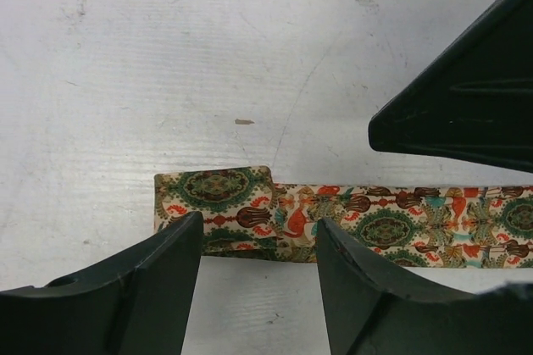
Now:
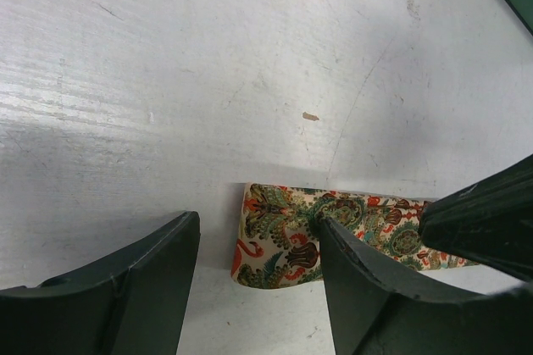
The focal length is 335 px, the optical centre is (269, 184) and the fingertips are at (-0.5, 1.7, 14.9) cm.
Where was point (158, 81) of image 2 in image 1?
[106, 119]
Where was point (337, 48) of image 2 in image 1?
[267, 59]
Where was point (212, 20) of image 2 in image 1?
[142, 69]
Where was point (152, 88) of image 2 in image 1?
[102, 124]
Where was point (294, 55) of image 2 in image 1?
[220, 76]
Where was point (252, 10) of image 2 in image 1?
[175, 53]
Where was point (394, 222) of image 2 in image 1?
[360, 209]
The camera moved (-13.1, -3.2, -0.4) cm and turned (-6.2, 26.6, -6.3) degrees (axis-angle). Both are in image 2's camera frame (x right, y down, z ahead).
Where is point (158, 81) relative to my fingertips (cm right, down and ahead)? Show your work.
Same point in image 1: (106, 119)
Lens distortion: small
Corrected for the turn = (106, 119) rotated by (6.2, -26.6, 6.3) degrees = (-165, -1)
Parallax in x = -165 - 158 = -323 px
Pixels from centre = -165 - 269 = -434 px
Depth = (focal length · move right - pixels from centre · move ahead) / parallax = (335 · (-13.1) - (-434) · (-0.4)) / (-323) = (-4388.5 - 173.6) / (-323) = -4562.1 / (-323) = 14.1 cm
Right of the camera = (x - centre x) · depth / focal length = (158 - 269) · 14.1 / 335 = -4.7 cm
Down from the camera = (y - centre y) · depth / focal length = (81 - 184) · 14.1 / 335 = -4.3 cm
From the fingertips = (right, down, depth) - fingertips = (-4.7, -4.3, 14.1) - (-0.5, 1.7, 14.9) = (-4.2, -6.0, -0.8) cm
Would closing now pinch that exact spot? no
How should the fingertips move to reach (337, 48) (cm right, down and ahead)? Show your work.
Same point in image 1: (267, 59)
Lens distortion: small
Corrected for the turn = (267, 59) rotated by (6.2, -26.6, 6.3) degrees = (114, -11)
Parallax in x = 114 - 337 = -223 px
Pixels from centre = 114 - 269 = -155 px
Depth = (focal length · move right - pixels from centre · move ahead) / parallax = (335 · (-13.1) - (-155) · (-0.4)) / (-223) = (-4388.5 - 62) / (-223) = -4450.5 / (-223) = 20.0 cm
Right of the camera = (x - centre x) · depth / focal length = (337 - 269) · 20.0 / 335 = 4.1 cm
Down from the camera = (y - centre y) · depth / focal length = (48 - 184) · 20.0 / 335 = -8.1 cm
From the fingertips = (right, down, depth) - fingertips = (4.1, -8.1, 20.0) - (-0.5, 1.7, 14.9) = (4.6, -9.8, 5.1) cm
Would closing now pinch that exact spot? no
